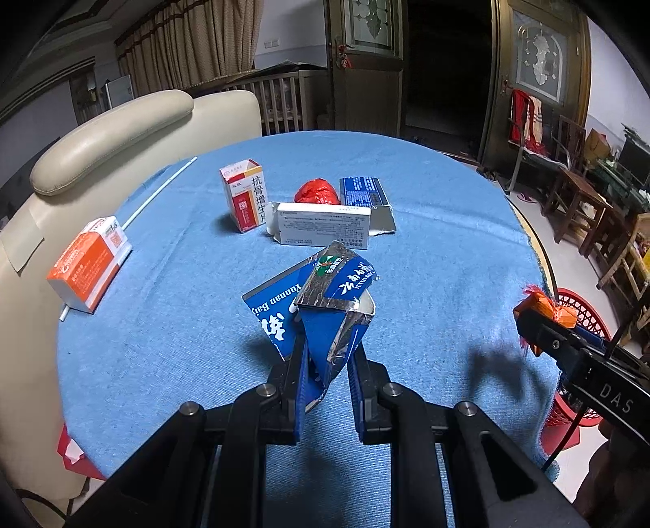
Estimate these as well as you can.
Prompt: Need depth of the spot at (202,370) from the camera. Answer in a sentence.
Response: The z-distance from the camera to the spot at (202,370) is 7.2 inches.

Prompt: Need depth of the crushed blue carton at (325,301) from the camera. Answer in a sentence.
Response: The z-distance from the camera to the crushed blue carton at (325,301) is 4.4 inches.

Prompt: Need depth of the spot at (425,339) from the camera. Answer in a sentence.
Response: The z-distance from the camera to the spot at (425,339) is 7.7 inches.

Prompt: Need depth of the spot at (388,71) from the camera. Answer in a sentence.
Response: The z-distance from the camera to the spot at (388,71) is 59.5 inches.

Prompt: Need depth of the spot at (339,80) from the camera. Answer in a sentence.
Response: The z-distance from the camera to the spot at (339,80) is 53.2 inches.

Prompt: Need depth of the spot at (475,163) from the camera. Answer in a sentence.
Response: The z-distance from the camera to the spot at (475,163) is 80.8 inches.

